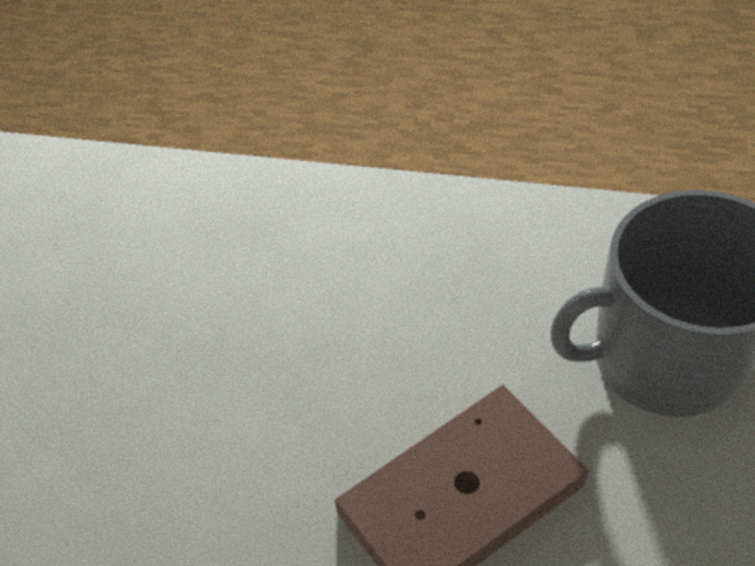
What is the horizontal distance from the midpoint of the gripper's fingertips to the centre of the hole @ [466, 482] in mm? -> 172 mm
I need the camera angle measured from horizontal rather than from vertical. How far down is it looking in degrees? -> 52 deg
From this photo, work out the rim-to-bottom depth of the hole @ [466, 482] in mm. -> 17 mm
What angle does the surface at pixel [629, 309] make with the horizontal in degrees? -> 90 deg
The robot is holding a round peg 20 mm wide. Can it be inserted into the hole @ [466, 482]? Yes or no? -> no
